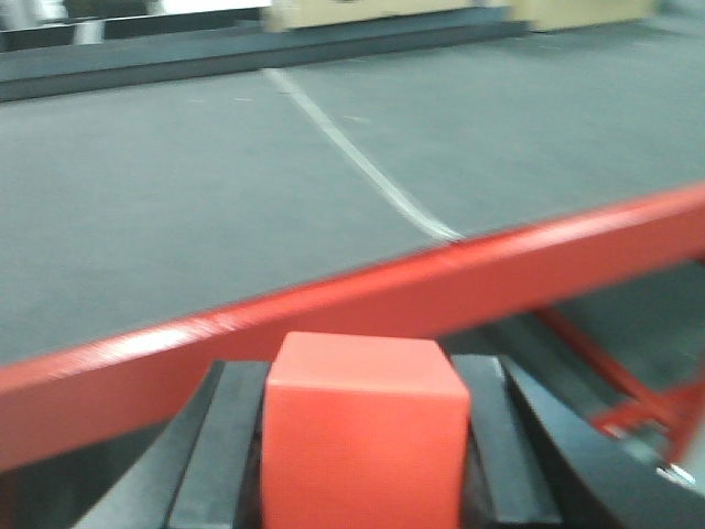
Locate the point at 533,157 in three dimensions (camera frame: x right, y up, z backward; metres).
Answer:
(0.273, 0.131, -0.815)

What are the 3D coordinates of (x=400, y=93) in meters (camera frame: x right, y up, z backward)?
(0.104, 0.315, -1.136)

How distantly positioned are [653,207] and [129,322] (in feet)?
1.937

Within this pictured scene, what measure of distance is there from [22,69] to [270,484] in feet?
4.584

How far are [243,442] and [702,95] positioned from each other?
1178mm

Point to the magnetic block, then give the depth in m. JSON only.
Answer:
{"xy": [364, 430], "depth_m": 0.088}

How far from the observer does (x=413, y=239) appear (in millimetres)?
627

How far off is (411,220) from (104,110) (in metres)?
0.781

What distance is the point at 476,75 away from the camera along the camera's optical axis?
47.75 inches

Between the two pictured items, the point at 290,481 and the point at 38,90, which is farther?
the point at 38,90

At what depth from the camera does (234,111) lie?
1067mm

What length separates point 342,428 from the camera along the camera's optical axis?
0.289ft

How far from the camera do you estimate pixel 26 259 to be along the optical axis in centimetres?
63.8

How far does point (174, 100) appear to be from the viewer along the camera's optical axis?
1.157m

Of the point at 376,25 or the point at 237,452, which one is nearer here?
the point at 237,452

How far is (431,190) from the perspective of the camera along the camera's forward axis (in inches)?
29.24

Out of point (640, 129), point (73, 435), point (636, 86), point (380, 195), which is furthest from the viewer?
point (636, 86)

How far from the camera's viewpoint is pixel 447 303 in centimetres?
57.6
